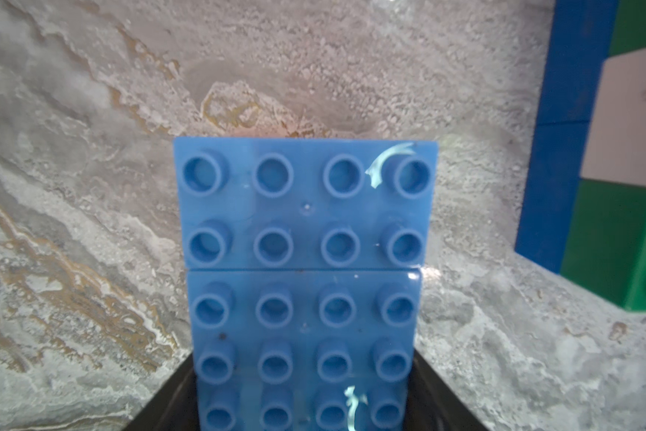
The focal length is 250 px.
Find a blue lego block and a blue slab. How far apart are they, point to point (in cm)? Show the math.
Blue lego block: at (302, 339), depth ≈ 6.8 cm
Blue slab: at (559, 140), depth ≈ 8.4 cm
Difference across the image ≈ 10.2 cm
Depth difference = 8.4 - 6.8 = 1.6 cm
Distance = √(difference across the image² + depth difference²) = √(10.2² + 1.6²) = 10.3 cm
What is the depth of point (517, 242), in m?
0.103
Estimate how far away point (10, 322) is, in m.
0.117
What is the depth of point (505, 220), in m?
0.101
